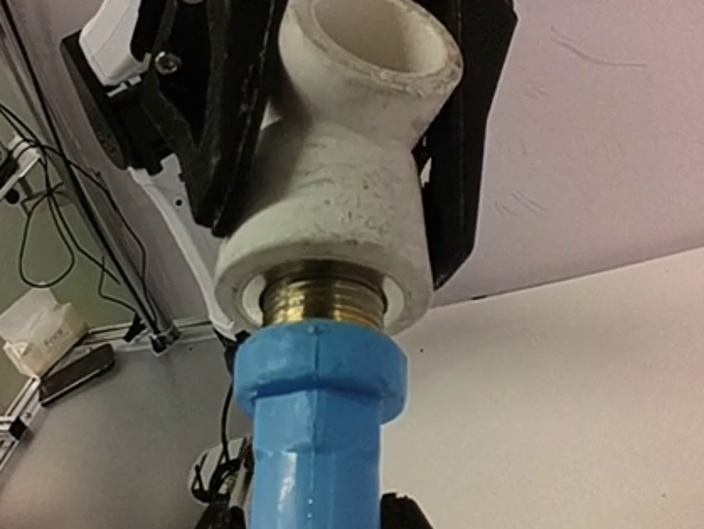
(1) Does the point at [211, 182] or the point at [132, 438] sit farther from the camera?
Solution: the point at [132, 438]
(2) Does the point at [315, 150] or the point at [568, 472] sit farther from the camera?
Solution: the point at [568, 472]
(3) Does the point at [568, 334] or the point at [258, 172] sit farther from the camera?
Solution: the point at [568, 334]
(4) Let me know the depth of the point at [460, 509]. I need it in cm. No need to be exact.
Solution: 50 cm
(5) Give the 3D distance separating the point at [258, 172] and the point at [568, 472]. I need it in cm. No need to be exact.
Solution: 50 cm
